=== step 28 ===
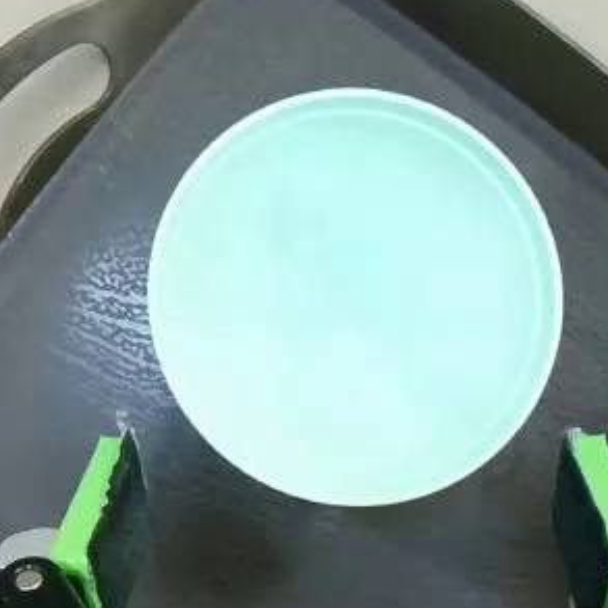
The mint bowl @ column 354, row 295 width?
11.2 centimeters.

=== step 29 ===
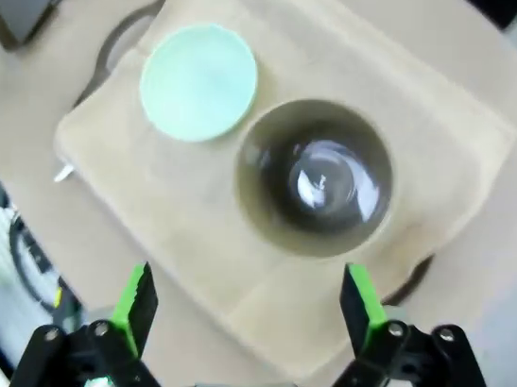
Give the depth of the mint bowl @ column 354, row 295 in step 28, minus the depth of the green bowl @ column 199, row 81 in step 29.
-10.1 centimeters.

